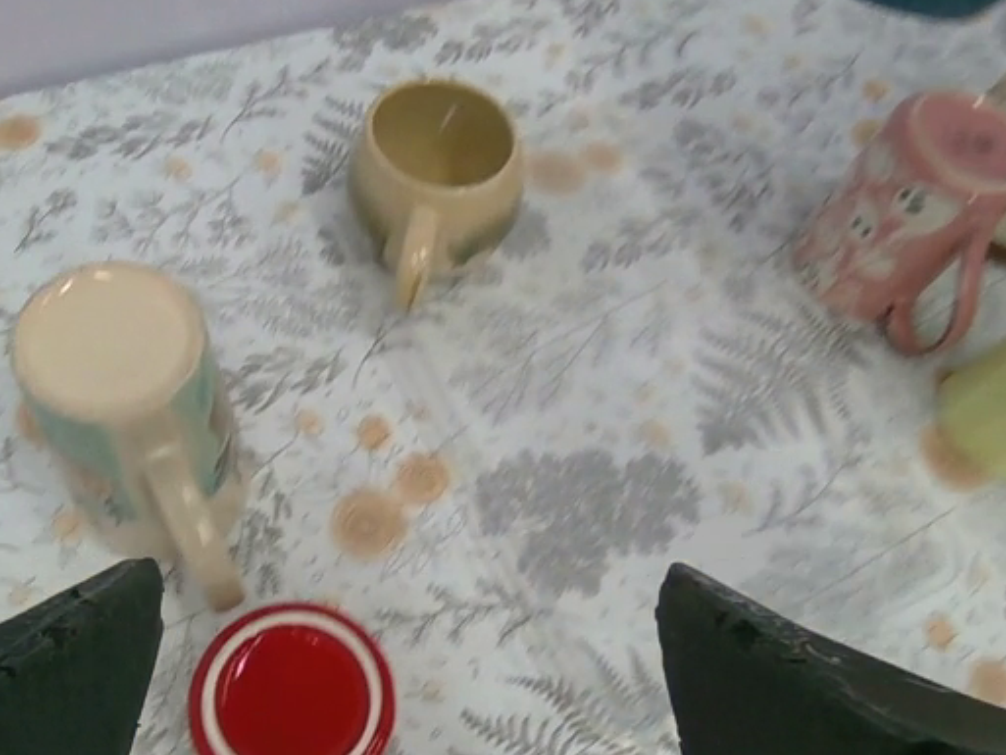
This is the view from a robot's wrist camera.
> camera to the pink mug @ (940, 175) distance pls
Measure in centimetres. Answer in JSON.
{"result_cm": 45.3}
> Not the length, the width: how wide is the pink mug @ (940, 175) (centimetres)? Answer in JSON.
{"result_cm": 9.0}
